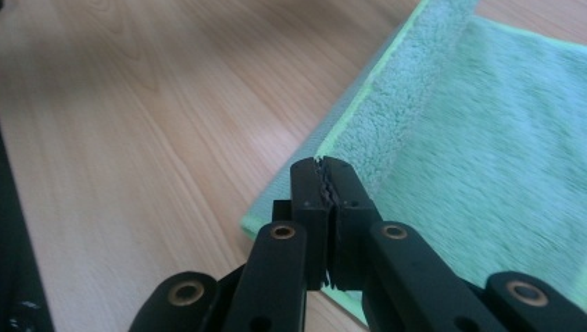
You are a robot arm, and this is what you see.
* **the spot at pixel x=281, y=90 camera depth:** 212 mm
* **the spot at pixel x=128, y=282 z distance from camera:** 152 mm
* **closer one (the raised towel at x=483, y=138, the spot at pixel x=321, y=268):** The spot at pixel x=321, y=268
